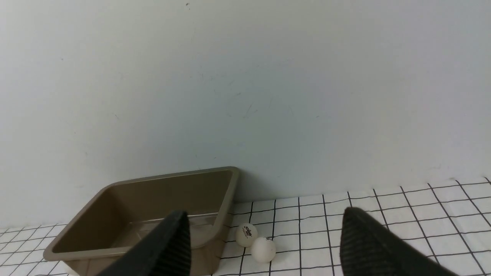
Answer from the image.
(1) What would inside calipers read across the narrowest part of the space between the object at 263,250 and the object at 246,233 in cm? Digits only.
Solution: 2.3
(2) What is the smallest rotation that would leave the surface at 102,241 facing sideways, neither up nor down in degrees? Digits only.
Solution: 2
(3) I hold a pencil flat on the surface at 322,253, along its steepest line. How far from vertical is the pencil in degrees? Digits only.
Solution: 90
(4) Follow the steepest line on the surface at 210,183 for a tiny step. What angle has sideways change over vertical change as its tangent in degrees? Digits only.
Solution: 5
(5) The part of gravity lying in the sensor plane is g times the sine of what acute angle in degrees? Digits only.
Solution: 67
